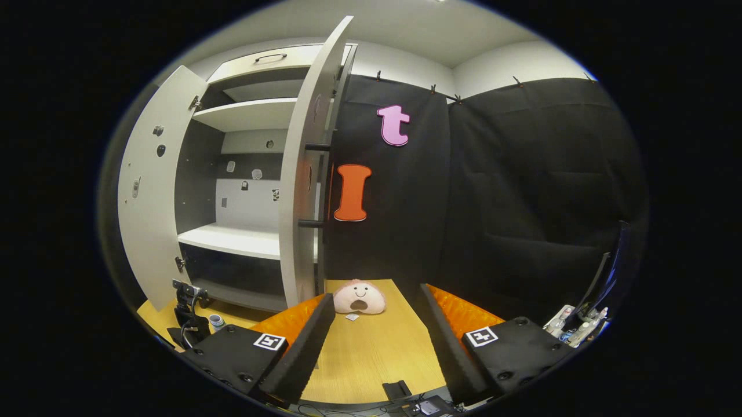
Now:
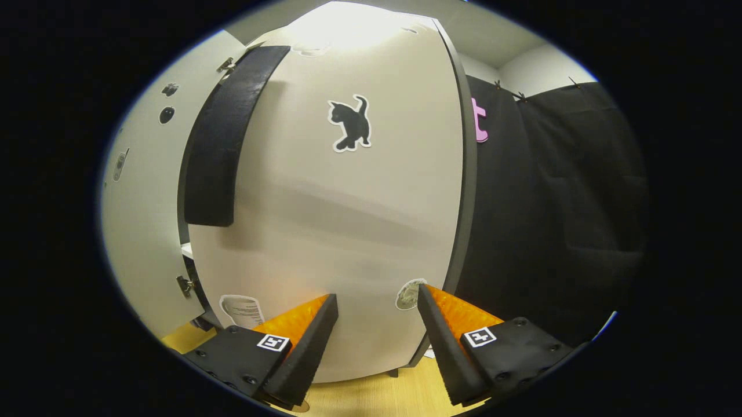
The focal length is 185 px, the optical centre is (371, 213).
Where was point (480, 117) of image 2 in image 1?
[402, 123]
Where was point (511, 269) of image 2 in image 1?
[428, 255]
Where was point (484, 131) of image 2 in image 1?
[405, 135]
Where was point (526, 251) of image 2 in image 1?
[442, 240]
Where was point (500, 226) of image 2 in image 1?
[412, 219]
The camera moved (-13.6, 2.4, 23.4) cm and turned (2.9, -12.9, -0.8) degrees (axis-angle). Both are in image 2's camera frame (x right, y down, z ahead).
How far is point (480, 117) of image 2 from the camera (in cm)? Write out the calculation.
Same point in image 1: (402, 123)
Lens distortion: too large to triangulate
Depth by eye: about 65.0 cm
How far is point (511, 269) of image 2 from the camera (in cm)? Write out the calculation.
Same point in image 1: (428, 255)
Lens distortion: too large to triangulate
Depth by eye: about 67.6 cm
